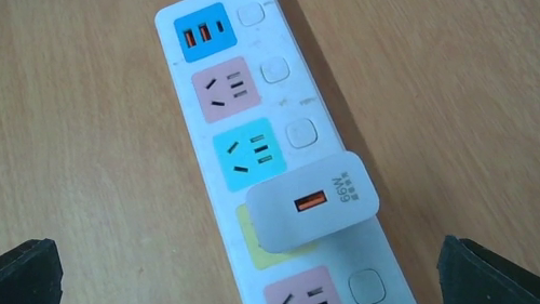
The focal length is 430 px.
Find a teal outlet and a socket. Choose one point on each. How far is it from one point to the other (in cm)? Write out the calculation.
Teal outlet: pixel (250, 155), depth: about 23.3 cm
Socket: pixel (225, 87), depth: about 25.0 cm
Offset across the image: about 4.1 cm
Depth offset = 25.0 - 23.3 = 1.7 cm
Distance = sqrt(offset across the image^2 + depth offset^2) = sqrt(4.1^2 + 1.7^2) = 4.4 cm
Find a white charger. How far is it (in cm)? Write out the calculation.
Pixel: (316, 200)
Edges: (254, 224), (369, 178)
Size in pixels = sqrt((369 - 254)^2 + (224 - 178)^2) = 124 px
Physical size: about 4.9 cm
Depth = focal length * physical size / size in pixels = 430 * 4.9 / 124 = 17.0 cm
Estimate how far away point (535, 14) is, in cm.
26.6
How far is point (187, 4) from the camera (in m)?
0.28
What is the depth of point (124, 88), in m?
0.30
